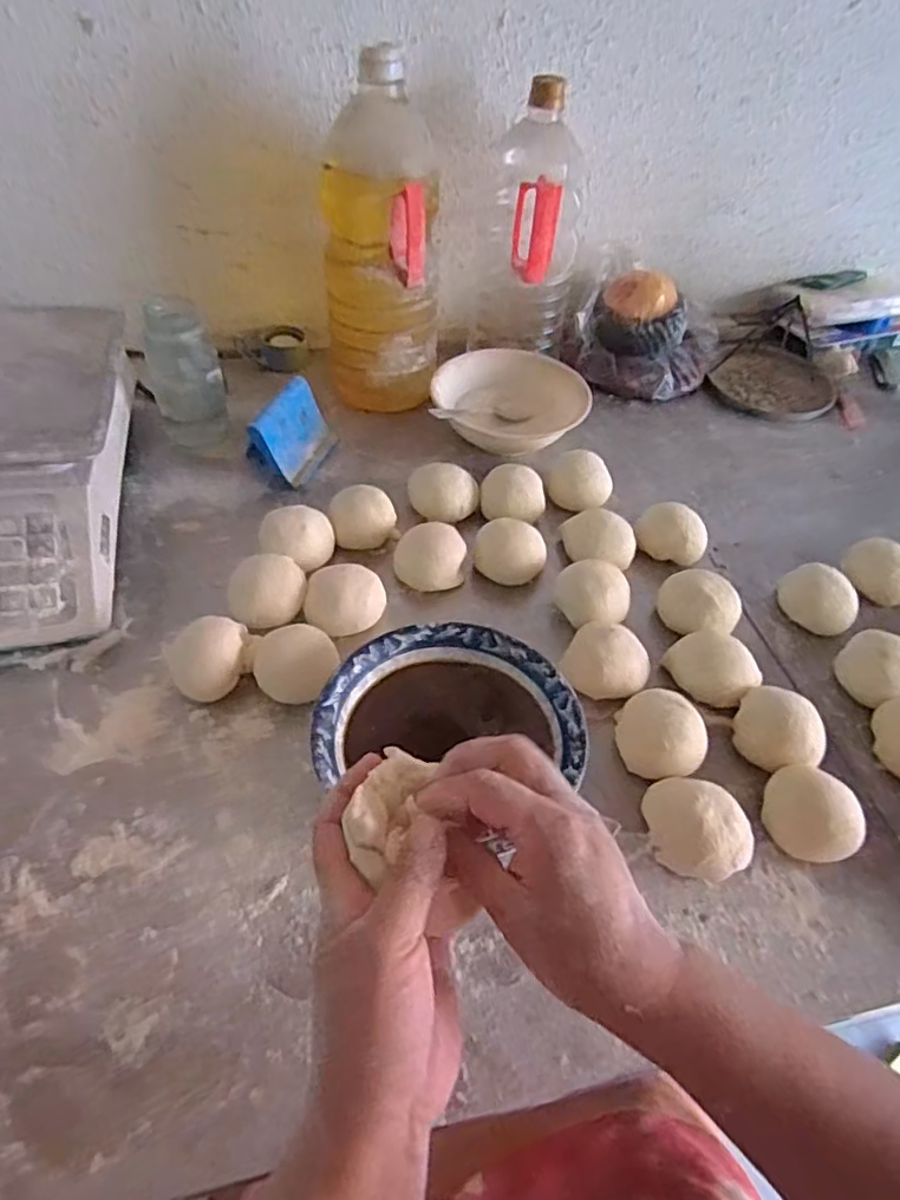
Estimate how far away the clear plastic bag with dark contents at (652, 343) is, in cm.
83.7
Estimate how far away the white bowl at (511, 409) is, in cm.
76.3
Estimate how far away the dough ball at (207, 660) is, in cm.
51.2
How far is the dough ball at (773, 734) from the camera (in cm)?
50.4
